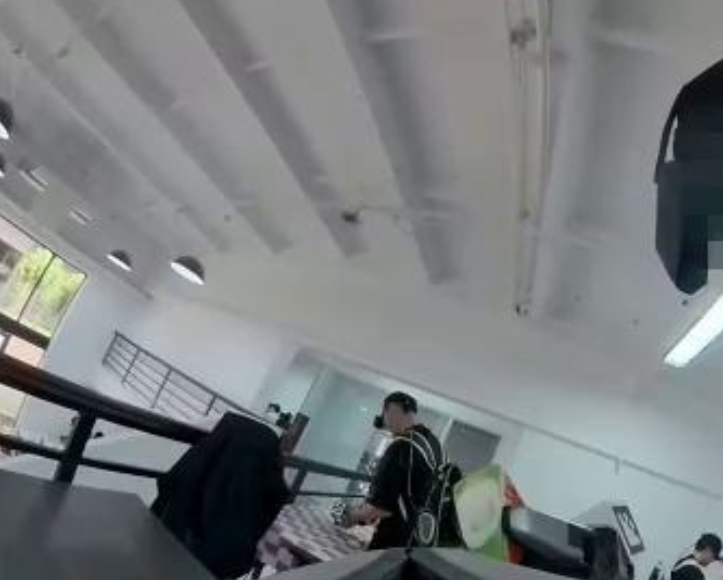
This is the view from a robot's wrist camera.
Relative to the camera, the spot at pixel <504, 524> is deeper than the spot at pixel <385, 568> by 11.3 centimeters.
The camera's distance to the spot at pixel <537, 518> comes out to 18.4 centimeters.
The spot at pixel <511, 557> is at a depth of 17.5 centimeters.
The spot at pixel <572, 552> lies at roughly 16.8 centimeters from the camera.
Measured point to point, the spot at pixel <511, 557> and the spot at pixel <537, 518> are 3.8 centimeters apart.
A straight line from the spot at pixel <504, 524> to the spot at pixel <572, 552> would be 6.8 centimeters long.
